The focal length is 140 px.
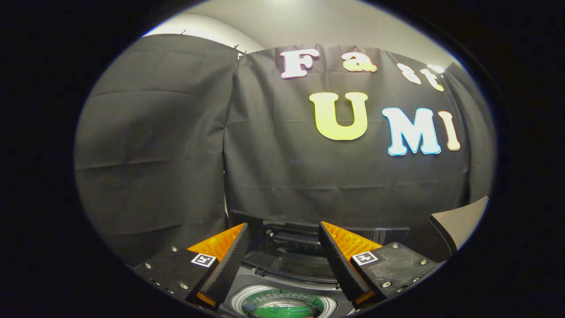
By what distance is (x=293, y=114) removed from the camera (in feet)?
2.472

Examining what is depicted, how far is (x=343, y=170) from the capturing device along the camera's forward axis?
697 millimetres

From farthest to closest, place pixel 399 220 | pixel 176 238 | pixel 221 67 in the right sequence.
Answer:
pixel 221 67 > pixel 399 220 > pixel 176 238

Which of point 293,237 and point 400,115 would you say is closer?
point 293,237

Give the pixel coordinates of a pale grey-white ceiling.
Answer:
(309, 22)

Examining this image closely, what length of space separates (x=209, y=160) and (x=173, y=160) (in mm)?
191

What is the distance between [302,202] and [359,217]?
32.6 cm

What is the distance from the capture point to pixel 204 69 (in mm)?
587

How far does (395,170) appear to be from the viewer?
604 mm

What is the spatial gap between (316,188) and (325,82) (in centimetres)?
71.1

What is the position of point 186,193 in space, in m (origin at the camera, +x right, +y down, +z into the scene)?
(-0.473, 0.154, 0.555)

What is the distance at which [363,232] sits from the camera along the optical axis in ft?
0.622

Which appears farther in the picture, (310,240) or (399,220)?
(399,220)

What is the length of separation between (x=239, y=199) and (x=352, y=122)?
77.5cm

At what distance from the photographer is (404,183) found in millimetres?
579

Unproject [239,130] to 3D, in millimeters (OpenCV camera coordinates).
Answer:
(-263, -220, 746)

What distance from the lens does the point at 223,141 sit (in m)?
0.735

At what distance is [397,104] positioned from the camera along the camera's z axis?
0.574m
